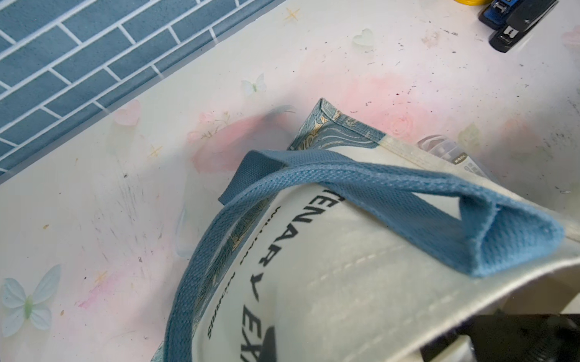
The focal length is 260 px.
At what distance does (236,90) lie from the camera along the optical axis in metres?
0.440

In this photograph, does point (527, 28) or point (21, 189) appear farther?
point (21, 189)

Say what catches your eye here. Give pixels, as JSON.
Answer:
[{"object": "canvas bag", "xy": [359, 288]}]

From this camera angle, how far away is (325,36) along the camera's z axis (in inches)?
17.70

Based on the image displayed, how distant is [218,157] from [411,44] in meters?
0.356

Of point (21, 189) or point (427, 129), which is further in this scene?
point (21, 189)

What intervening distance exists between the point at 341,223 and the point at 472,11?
19.33 inches

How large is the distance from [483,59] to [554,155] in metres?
0.158

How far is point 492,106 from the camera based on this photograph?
1.249ft

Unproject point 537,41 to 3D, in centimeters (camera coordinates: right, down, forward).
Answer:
(37.1, -19.7, 39.7)

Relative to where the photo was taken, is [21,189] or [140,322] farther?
[21,189]

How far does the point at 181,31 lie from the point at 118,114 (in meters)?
0.179

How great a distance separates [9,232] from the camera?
0.418 metres

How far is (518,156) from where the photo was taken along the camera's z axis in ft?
1.178

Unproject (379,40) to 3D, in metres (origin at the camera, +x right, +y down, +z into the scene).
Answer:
(0.149, -0.218, 0.433)

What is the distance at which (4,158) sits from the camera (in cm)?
44.5

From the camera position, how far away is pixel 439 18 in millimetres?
428

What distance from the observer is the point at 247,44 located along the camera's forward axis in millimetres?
465
